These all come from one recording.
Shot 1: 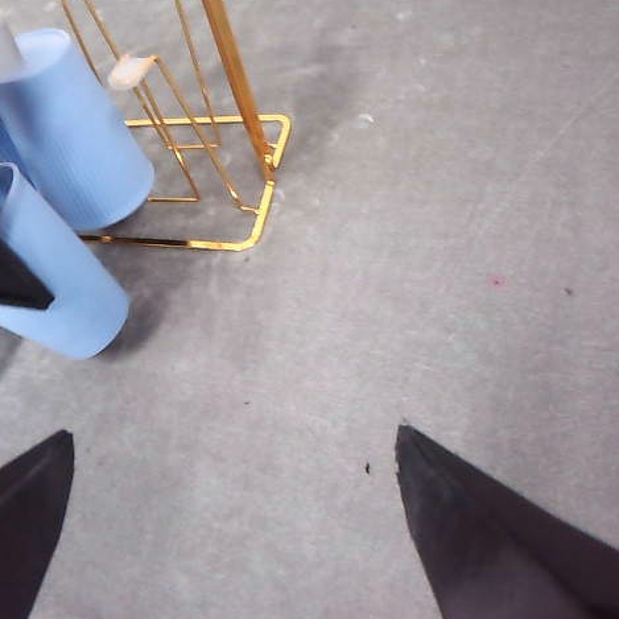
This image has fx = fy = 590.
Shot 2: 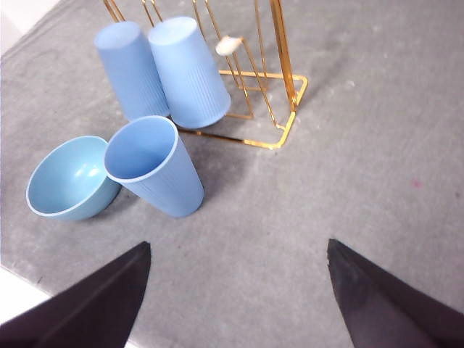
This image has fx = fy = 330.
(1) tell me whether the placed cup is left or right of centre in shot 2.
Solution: left
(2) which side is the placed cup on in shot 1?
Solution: left
